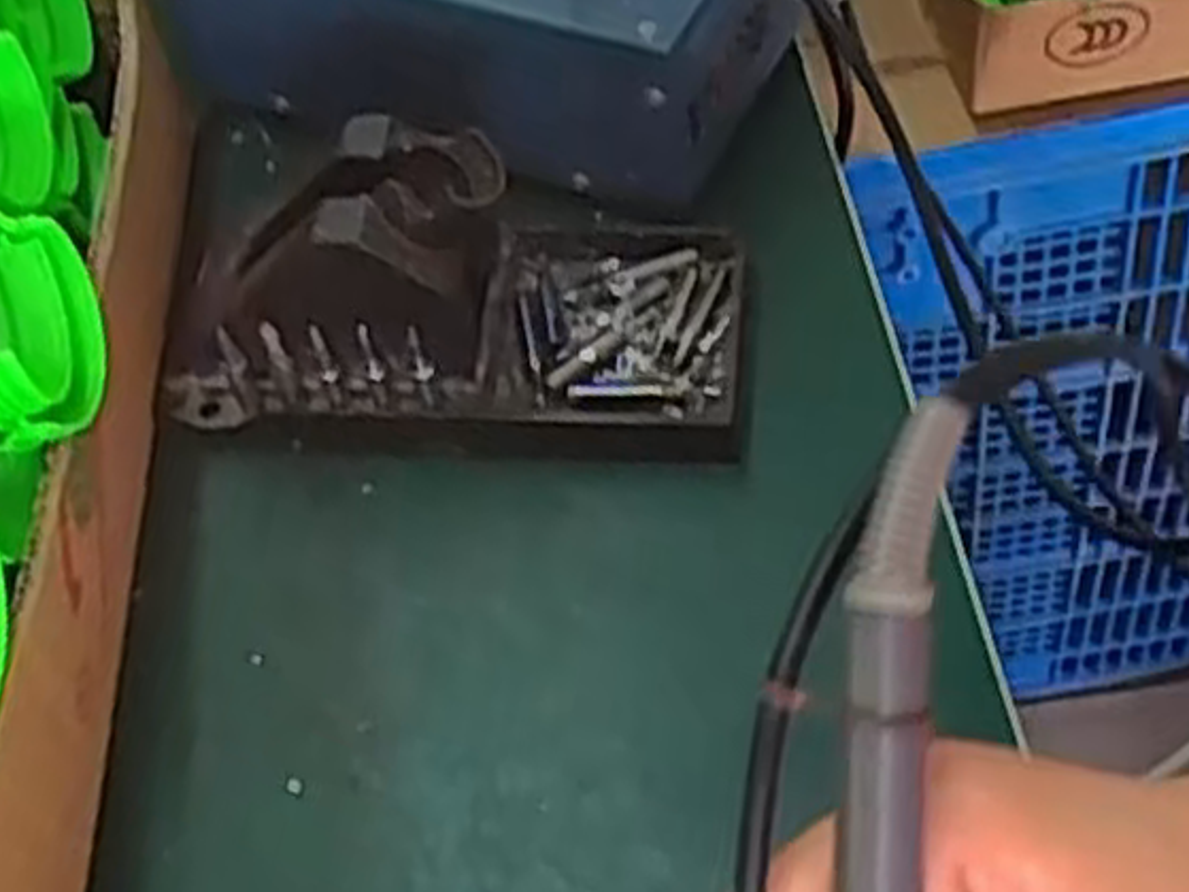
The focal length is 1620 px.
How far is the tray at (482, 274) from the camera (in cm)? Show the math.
Endpoints: (183, 267), (745, 300)
Physical size ≈ 15.4 cm
Size in the image = √((745 - 183)² + (300 - 267)²) = 563 px
Distance from the camera = focal length × physical size / size in the image = 1620 × 15.4 / 563 = 44.3 cm
